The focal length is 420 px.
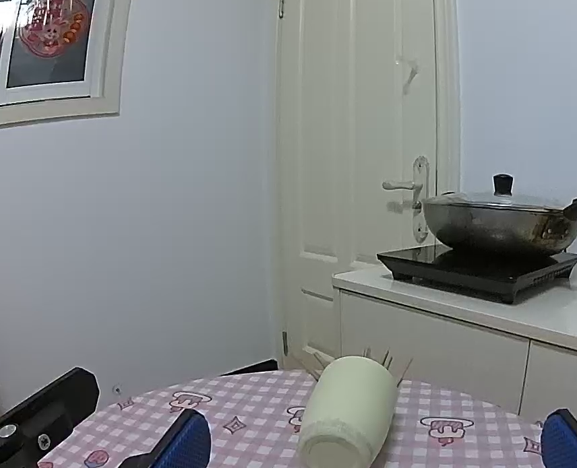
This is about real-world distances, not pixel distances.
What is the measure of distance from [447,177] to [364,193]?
13.46 inches

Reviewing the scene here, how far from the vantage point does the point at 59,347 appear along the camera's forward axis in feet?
4.631

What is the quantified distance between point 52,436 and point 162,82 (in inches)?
65.37

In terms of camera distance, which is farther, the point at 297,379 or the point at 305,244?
the point at 305,244

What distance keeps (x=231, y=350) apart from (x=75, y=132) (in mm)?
1145

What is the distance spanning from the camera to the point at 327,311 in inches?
62.41

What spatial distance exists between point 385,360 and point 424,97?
0.802 metres

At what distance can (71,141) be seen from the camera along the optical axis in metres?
1.404

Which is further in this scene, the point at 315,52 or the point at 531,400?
the point at 315,52

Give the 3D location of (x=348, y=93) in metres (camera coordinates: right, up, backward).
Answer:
(0.190, 0.494, -1.397)

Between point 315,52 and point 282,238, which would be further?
point 282,238

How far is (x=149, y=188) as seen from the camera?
5.181 ft

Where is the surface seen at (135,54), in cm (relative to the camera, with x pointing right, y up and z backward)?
(-63.7, 72.3, -148.8)

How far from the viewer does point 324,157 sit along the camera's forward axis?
1.524 metres

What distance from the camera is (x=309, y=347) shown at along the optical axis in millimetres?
1726

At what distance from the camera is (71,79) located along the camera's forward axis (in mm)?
1421

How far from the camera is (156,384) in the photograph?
1.639 meters
